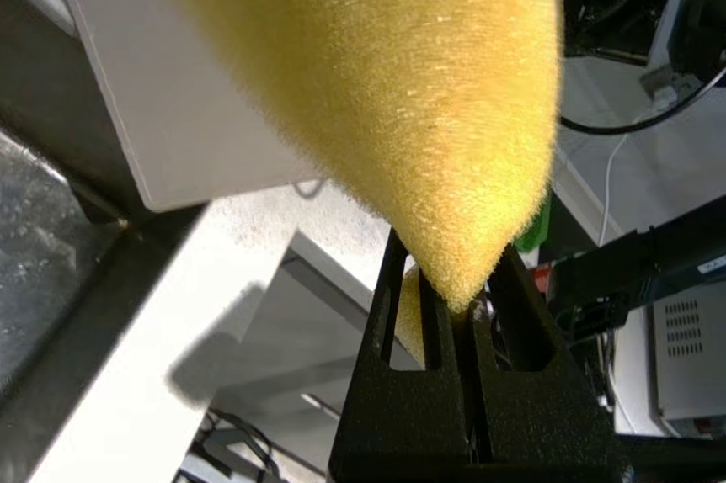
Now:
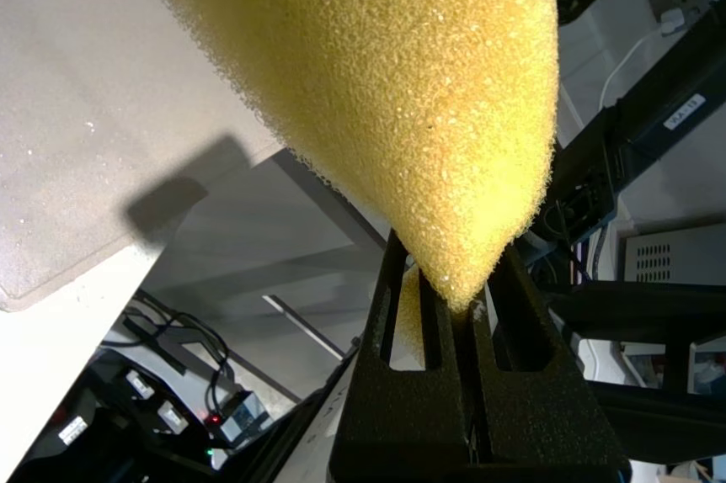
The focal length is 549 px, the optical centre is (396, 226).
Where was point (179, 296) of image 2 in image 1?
[223, 398]
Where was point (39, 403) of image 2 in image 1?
out of view
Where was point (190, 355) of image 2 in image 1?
[235, 456]
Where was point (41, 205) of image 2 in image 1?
[101, 387]
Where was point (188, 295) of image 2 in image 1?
[230, 397]
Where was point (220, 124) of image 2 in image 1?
[249, 274]
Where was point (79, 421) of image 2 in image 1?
out of view
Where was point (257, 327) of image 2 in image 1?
[296, 421]
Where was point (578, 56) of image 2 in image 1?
[580, 135]
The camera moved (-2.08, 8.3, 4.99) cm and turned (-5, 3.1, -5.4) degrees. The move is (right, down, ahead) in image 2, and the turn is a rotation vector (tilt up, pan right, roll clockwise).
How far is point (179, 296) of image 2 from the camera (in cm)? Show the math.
Match in image 1: (223, 398)
Lens distortion: small
Without the rotation = (223, 398) rotated by (5, -3.1, 5.4) degrees = (181, 331)
Parallax in y = 331 − 296 = 35 px
Pixels from centre = 331 − 226 = 105 px
Depth = (focal length × move down − pixels from centre × move ahead) ÷ parallax = (549 × 8.3 − 105 × 4.99) ÷ 35 = (4556.7 − 523.95) ÷ 35 = 4032.75 ÷ 35 = 115.2 cm
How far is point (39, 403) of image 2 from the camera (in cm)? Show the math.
Match in image 1: out of view, so can't triangulate
Depth ≈ 36.2 cm
